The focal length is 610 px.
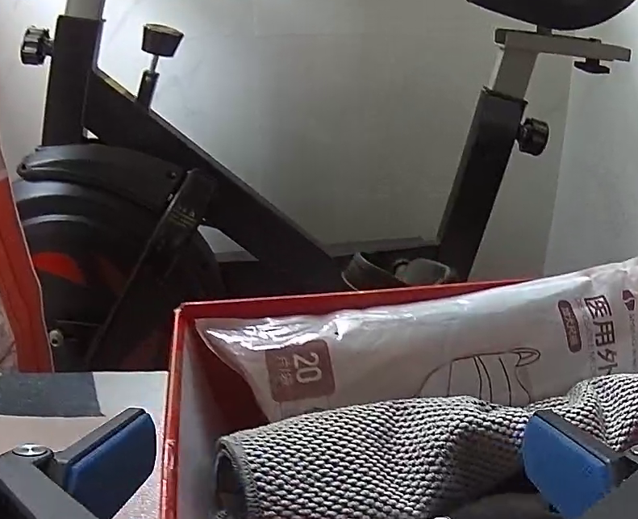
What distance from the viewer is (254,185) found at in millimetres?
1100

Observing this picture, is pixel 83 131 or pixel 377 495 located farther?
pixel 83 131

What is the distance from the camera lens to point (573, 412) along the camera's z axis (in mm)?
261

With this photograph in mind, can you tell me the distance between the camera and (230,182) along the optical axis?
0.807 meters

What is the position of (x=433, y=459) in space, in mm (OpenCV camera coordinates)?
(48, 85, 243)

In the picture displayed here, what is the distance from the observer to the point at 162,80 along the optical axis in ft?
3.314

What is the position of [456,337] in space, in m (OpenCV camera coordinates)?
(0.069, 0.039, 0.296)

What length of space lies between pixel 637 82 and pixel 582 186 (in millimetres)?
261

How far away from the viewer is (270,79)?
1018 mm

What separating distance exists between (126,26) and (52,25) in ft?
0.460

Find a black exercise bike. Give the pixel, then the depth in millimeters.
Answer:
[220, 191], 812 millimeters

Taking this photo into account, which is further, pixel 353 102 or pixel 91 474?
pixel 353 102

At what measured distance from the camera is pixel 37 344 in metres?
0.684

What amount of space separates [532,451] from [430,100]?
984 millimetres

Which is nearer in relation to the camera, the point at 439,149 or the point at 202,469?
the point at 202,469

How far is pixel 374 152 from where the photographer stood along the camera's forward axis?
108.2 cm

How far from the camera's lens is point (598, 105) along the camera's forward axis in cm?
94.9

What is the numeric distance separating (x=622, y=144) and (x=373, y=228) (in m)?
0.485

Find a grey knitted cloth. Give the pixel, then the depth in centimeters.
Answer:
[389, 456], 24.5 centimeters

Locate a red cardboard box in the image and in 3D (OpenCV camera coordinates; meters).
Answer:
(177, 375), at (-0.063, 0.051, 0.258)
